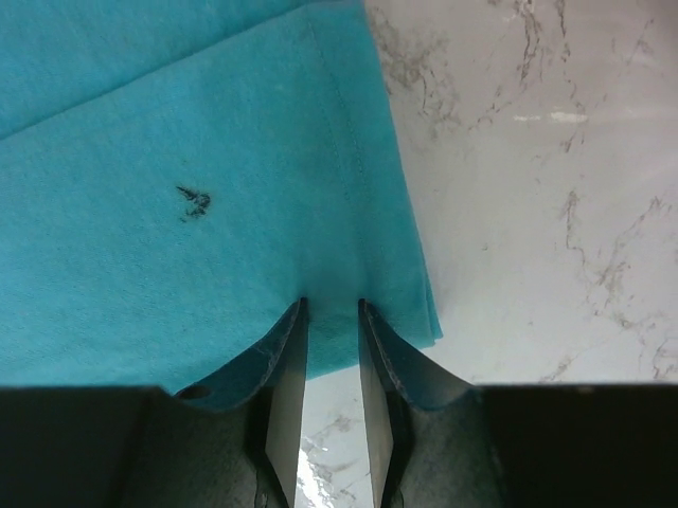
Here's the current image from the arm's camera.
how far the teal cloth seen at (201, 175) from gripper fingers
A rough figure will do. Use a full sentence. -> The separation between the fingertips and the teal cloth measures 6 centimeters.
